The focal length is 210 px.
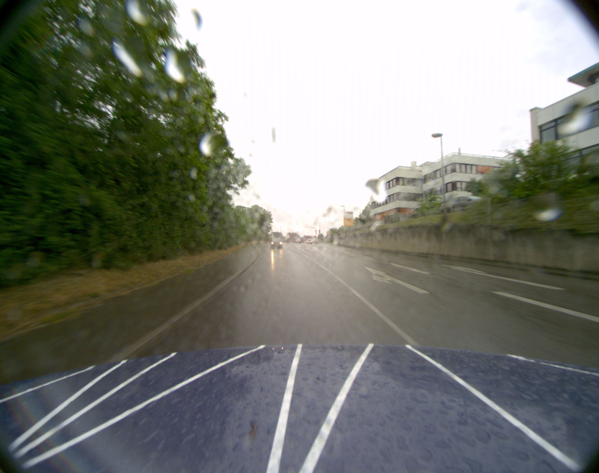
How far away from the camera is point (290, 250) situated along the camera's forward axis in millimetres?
24441

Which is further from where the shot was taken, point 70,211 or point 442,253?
point 442,253

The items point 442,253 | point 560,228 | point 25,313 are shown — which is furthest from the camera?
point 442,253

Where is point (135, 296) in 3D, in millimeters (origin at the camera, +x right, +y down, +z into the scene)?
(-4567, 1585, 5811)

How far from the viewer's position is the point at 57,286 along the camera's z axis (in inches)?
189

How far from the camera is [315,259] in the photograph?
14824 mm

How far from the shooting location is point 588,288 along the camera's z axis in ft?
19.5

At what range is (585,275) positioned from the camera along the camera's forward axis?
6629 mm

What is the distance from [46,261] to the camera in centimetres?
466

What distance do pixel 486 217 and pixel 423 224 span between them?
14.2 feet

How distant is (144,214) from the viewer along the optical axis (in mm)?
7659

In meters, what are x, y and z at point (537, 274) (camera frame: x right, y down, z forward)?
(8.42, 1.29, 7.47)

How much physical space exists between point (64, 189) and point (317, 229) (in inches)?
2904

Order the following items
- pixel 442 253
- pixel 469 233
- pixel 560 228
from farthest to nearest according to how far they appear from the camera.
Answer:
pixel 442 253
pixel 469 233
pixel 560 228

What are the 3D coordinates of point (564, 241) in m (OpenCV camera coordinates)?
(8.99, 0.08, 7.16)

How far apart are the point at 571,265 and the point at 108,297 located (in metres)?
14.0

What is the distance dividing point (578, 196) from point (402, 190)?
36854 millimetres

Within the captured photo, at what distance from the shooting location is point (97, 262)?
19.2ft

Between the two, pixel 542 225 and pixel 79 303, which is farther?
pixel 542 225

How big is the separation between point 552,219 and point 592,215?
3.70ft

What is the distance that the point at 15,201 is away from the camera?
404 cm

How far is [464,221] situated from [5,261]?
17348 mm

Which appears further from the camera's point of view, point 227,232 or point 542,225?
point 227,232
